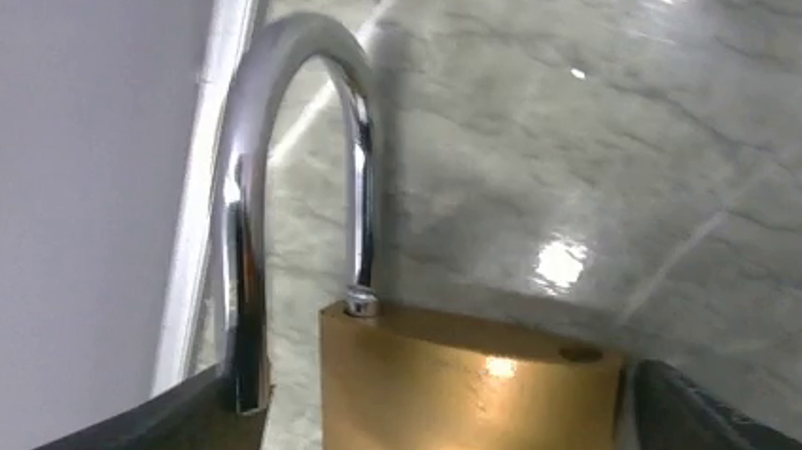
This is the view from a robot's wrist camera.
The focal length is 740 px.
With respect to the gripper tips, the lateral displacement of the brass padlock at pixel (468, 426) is 0.3 centimeters right.
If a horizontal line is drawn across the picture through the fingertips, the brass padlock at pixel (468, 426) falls below it.
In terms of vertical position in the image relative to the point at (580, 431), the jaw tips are further up.
